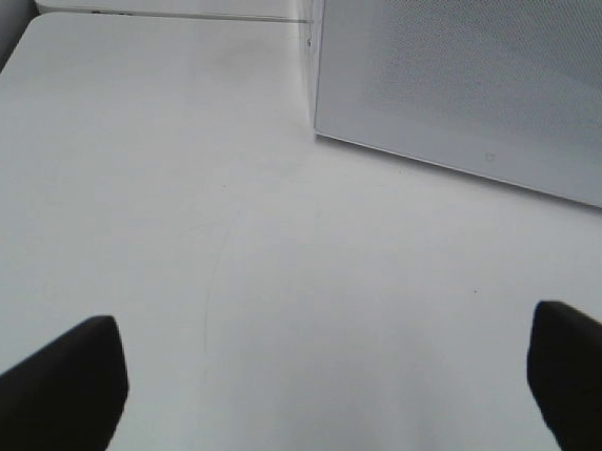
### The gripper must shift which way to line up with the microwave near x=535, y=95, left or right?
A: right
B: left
A

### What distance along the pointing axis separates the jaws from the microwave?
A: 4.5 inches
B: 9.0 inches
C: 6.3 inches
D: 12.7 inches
D

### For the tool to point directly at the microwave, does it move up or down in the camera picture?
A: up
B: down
A

